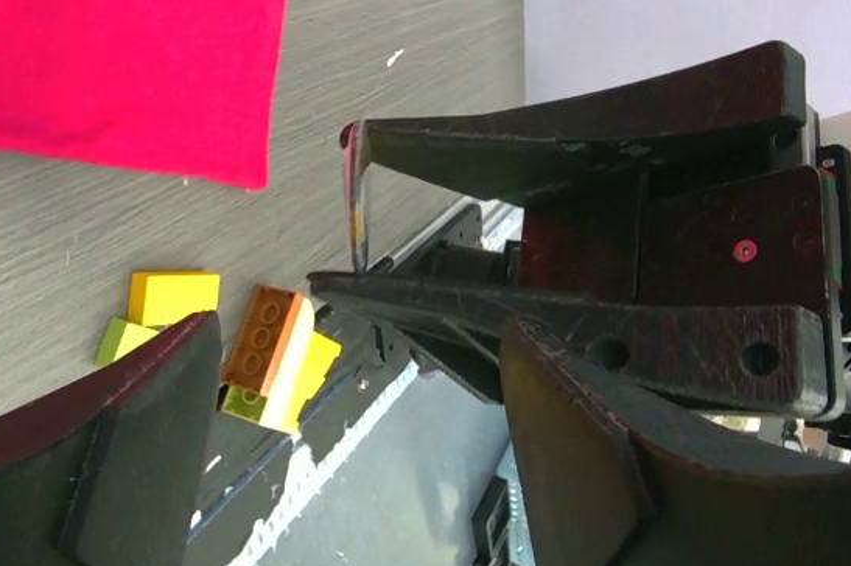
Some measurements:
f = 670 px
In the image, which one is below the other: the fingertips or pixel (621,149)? In the image, the fingertips are below pixel (621,149).
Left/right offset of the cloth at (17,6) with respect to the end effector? Maybe 137 mm left.
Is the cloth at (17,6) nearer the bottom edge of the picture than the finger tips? Nope.
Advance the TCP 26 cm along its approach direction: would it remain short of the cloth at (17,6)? Nope
